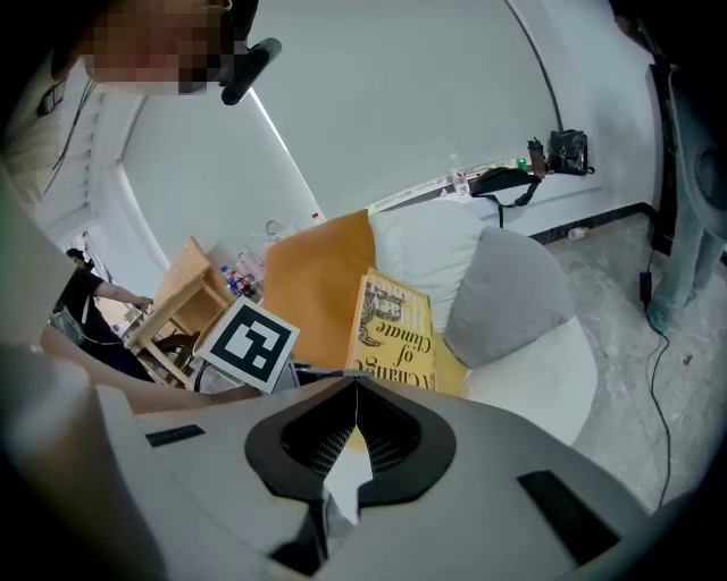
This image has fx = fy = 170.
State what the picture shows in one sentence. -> A wide-angle gripper camera view shows a book resting on a cushioned seat in a room with a few people.
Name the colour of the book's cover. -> Yellow
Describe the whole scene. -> A gripper points towards a pale, rounded seat holding orange, white and grey cushions and a book. Behind it is a ledge with bags and bottles, with wooden furniture to the left. People are partly visible around the edges of the room.
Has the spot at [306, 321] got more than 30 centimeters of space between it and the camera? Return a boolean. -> true
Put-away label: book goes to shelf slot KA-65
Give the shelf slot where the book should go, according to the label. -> KA-65
